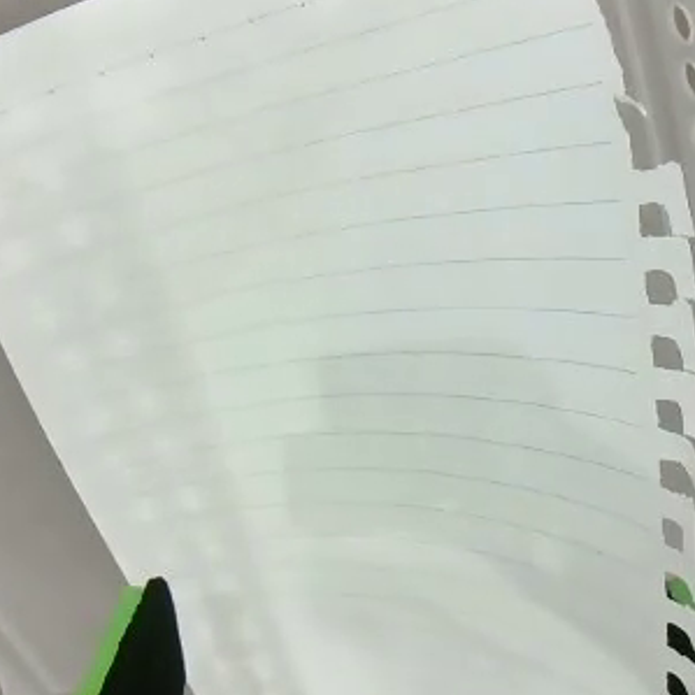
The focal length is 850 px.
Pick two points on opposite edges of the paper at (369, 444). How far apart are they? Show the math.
Actual size: about 14.4 cm
Edge pixels: (109, 544), (689, 322)
Size in the image = sqrt((689 - 109)^2 + (544 - 322)^2) = 621 px
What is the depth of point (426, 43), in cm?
14.6
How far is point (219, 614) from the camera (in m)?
0.185
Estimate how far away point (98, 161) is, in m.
0.140
